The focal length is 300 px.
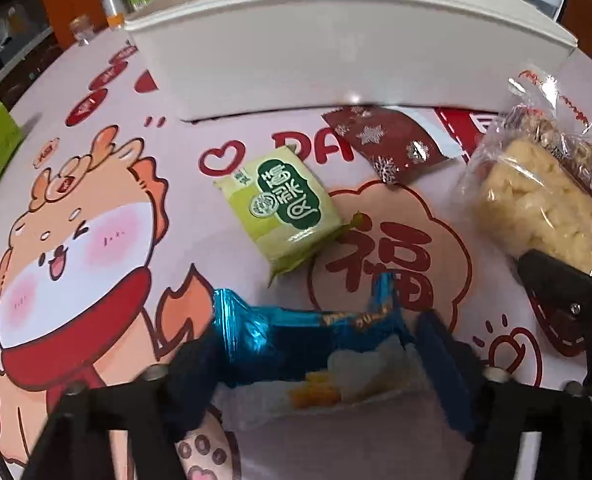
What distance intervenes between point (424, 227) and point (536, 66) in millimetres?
153

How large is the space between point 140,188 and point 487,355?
208 mm

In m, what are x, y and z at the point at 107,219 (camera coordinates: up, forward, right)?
(0.012, 0.159, -0.117)

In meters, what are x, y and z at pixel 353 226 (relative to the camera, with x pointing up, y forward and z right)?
(0.006, 0.143, 0.028)

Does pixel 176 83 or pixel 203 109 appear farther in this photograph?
pixel 203 109

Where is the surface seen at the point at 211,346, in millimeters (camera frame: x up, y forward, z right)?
(-34, 90, -28)

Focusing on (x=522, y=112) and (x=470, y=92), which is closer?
(x=522, y=112)

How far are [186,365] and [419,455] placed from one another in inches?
3.73

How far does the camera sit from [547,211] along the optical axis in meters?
0.102

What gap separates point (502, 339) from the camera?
0.353ft

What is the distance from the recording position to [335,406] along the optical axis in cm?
9.3

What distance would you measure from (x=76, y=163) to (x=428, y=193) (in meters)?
0.260

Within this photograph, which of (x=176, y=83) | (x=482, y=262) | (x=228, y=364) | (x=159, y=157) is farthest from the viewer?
(x=159, y=157)

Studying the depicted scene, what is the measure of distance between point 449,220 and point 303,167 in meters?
0.080

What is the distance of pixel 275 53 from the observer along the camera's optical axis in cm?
14.8

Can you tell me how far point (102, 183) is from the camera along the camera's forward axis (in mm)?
176

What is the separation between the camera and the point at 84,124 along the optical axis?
0.728 feet

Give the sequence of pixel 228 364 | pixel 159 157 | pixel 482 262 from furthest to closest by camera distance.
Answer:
pixel 159 157 > pixel 482 262 > pixel 228 364

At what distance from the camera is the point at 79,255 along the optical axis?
14.9 cm

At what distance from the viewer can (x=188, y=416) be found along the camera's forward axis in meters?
0.066

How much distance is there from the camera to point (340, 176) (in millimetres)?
159

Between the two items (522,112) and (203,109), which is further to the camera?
(203,109)

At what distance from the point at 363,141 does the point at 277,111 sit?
70mm
